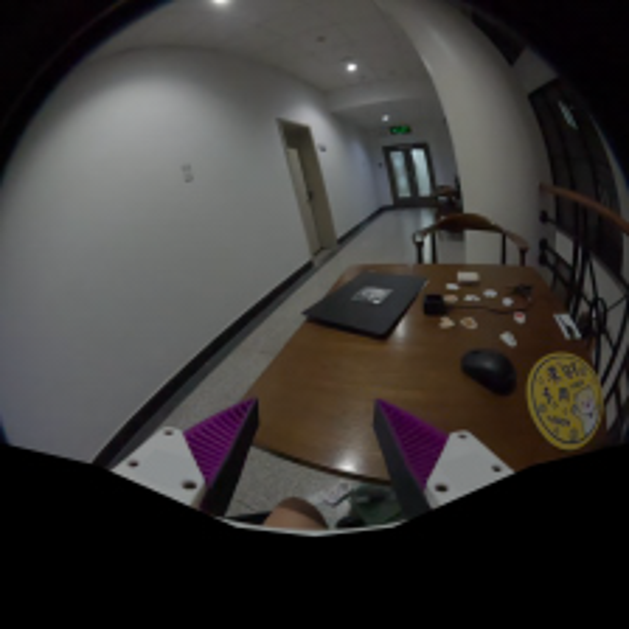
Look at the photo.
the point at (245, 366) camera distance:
1.87 m
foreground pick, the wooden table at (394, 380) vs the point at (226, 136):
The wooden table at (394, 380)
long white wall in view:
Yep
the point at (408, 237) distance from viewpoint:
4.04 m
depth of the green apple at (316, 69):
Not in this picture
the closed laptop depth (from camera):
0.61 m
